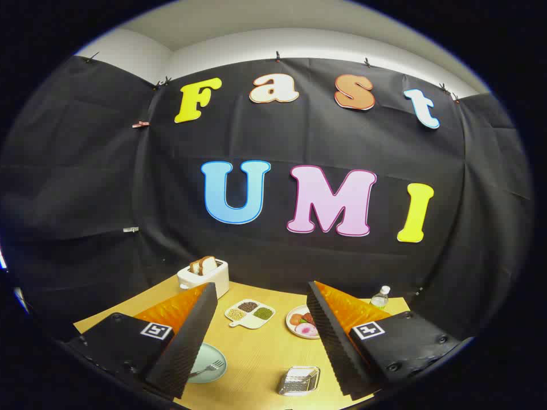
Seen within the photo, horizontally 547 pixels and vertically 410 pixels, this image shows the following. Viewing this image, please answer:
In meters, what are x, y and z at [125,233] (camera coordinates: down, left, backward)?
(0.175, 0.845, -0.808)

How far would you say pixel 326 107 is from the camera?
2.288ft

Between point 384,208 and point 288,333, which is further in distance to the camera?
point 384,208

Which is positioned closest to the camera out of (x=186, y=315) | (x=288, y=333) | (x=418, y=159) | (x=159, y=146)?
(x=186, y=315)

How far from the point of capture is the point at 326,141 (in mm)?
715

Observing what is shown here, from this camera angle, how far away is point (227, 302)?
0.653 m

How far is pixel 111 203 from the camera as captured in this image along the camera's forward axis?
73.2 centimetres

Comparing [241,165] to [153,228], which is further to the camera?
[153,228]

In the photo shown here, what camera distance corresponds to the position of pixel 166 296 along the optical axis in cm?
61.1

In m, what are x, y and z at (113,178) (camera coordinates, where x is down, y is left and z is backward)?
(-0.182, 0.878, -0.737)

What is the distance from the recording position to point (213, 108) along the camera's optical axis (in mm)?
803

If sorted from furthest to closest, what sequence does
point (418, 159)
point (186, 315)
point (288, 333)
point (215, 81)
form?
point (215, 81), point (418, 159), point (288, 333), point (186, 315)

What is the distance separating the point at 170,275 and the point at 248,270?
1.717 ft

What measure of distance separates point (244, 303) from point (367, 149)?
2.883 ft

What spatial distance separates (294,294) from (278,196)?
513 millimetres

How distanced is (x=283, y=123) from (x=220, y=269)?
2.470 feet

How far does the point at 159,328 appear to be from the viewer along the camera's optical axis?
5.7cm

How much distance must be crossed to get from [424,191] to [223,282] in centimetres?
100.5

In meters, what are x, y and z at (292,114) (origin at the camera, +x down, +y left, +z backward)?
(-0.456, -0.085, -0.732)

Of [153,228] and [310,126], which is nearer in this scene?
[310,126]

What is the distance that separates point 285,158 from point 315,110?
0.294 meters

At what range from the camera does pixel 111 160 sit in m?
0.712

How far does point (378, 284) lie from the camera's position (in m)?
0.712
